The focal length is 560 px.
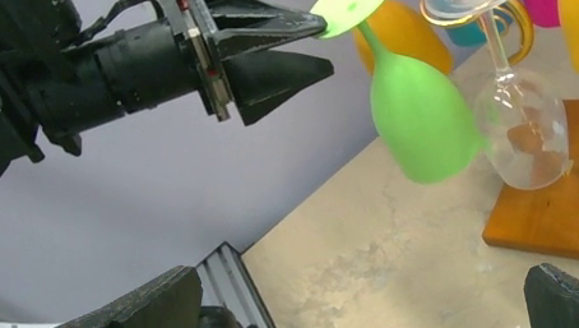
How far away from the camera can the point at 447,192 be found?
703mm

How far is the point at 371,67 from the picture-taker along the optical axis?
1.562 feet

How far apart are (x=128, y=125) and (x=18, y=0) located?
1.368 ft

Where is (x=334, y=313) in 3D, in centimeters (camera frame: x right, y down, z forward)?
(5.8, 18.8, 68.3)

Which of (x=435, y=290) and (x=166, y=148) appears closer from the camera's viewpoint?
(x=435, y=290)

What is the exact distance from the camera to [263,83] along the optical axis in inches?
16.96

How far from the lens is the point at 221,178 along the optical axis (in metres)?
0.857

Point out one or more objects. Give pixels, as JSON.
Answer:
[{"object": "glass", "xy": [418, 119]}]

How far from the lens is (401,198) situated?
0.747m

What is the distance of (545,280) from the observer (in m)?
0.125

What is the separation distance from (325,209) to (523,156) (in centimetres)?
42.9

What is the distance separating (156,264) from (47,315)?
0.170 metres

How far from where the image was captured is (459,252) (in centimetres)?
62.8

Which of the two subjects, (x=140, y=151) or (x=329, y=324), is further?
(x=140, y=151)

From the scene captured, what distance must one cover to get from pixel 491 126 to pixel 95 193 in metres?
0.576

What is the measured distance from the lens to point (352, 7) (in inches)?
16.13

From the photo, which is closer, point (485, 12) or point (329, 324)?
point (485, 12)

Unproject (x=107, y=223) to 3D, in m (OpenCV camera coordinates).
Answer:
(-0.256, 0.088, 0.830)
